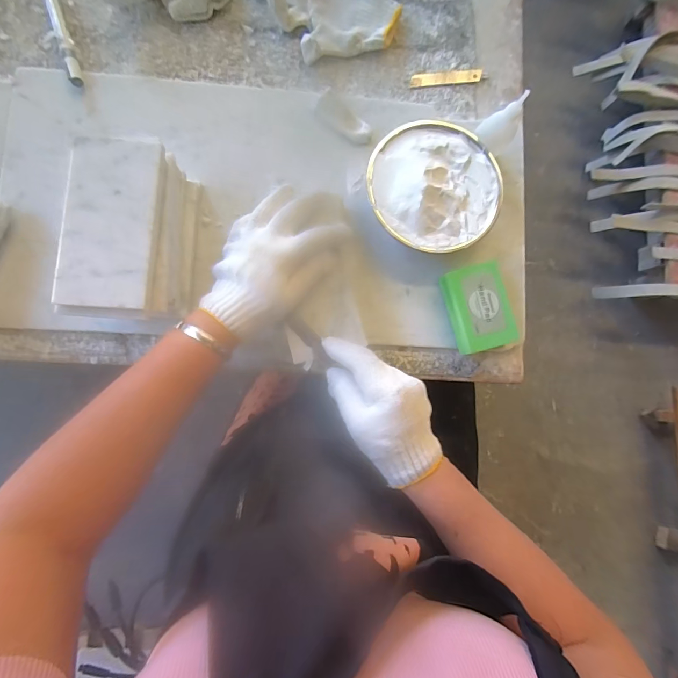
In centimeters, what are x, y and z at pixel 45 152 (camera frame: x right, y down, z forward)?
(-33.1, -21.1, 41.0)

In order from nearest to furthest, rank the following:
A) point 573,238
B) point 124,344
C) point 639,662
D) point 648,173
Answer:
point 639,662 → point 124,344 → point 648,173 → point 573,238

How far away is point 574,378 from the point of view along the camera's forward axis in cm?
137.9

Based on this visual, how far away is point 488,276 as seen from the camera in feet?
1.329

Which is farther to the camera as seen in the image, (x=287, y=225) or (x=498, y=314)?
(x=498, y=314)

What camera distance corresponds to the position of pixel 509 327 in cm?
40.8

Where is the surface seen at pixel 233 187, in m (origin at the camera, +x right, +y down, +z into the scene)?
(-0.124, -0.178, 0.426)

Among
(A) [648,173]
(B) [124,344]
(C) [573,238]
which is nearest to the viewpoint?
(B) [124,344]

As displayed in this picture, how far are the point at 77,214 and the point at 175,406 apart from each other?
186 millimetres

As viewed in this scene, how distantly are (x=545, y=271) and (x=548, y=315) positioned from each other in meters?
0.171

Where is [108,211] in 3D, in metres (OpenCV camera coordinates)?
(-0.201, -0.111, 0.317)

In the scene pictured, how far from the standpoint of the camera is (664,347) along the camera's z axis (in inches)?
53.85

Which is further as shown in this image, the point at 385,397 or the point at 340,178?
the point at 340,178

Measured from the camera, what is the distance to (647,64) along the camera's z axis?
1.202 meters

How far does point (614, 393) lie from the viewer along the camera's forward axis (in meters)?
1.400

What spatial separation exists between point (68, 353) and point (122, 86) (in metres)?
0.319

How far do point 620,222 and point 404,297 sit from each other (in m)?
1.189

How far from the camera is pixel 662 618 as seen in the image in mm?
1304

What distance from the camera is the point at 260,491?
39.2 centimetres

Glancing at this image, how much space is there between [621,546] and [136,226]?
5.786 ft

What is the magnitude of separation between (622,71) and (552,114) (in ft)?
0.676

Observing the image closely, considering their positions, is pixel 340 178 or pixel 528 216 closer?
pixel 340 178

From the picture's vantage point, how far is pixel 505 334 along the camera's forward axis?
0.408 metres
